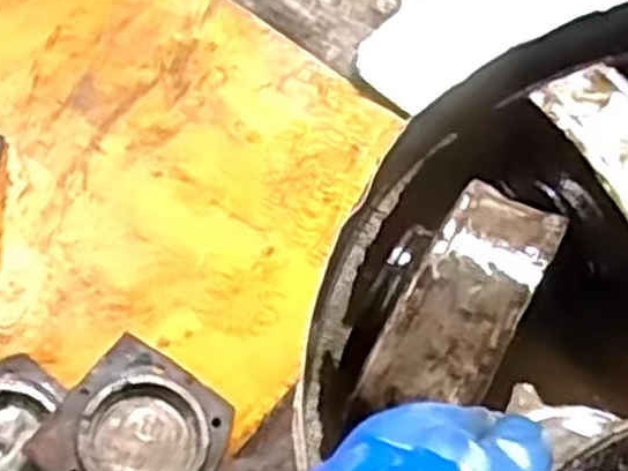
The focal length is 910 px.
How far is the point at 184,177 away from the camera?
3.436 ft

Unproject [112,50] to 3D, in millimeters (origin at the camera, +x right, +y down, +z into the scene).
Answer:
(-257, -236, 1166)

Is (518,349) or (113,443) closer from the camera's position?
(518,349)

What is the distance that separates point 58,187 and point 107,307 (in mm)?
178

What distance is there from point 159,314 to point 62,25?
0.452m

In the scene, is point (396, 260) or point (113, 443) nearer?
point (396, 260)

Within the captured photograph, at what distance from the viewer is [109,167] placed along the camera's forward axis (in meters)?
1.069

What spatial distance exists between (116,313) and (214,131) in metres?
0.249

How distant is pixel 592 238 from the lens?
0.564m

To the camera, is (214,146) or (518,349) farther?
(214,146)

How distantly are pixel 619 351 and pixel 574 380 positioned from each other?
0.110 ft

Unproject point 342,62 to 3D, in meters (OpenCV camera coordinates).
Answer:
(0.034, -0.211, 1.120)

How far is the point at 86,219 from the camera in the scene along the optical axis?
1043 millimetres

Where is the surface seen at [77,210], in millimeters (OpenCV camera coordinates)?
(-272, -28, 1049)

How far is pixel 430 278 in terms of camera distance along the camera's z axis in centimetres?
50.0

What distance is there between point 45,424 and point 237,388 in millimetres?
187

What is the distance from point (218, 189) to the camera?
1035 millimetres

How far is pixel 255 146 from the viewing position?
1.057 m

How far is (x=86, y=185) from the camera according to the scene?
3.487ft

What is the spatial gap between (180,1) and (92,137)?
23.2cm

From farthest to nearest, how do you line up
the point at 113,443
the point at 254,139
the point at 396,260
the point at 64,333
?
the point at 254,139
the point at 64,333
the point at 113,443
the point at 396,260

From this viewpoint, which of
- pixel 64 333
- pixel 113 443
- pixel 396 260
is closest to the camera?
pixel 396 260

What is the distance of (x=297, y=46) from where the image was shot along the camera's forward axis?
44.18 inches
